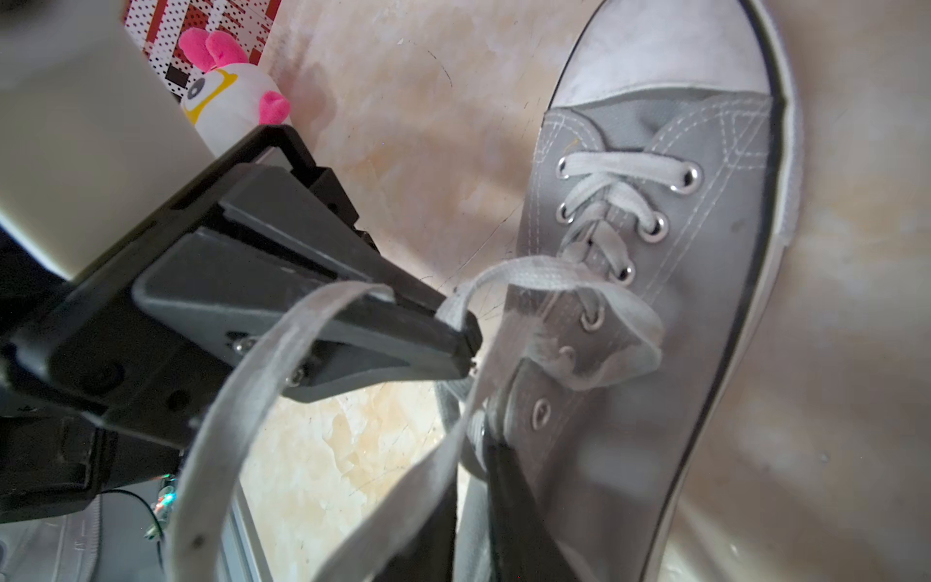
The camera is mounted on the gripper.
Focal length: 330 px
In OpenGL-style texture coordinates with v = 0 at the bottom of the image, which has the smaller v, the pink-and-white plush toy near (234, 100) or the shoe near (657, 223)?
the shoe

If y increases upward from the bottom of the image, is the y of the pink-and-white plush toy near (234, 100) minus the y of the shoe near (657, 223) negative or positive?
positive

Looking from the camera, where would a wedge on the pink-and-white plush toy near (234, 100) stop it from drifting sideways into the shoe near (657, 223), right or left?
right

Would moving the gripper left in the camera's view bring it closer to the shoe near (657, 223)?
no

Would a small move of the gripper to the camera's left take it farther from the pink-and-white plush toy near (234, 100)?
no

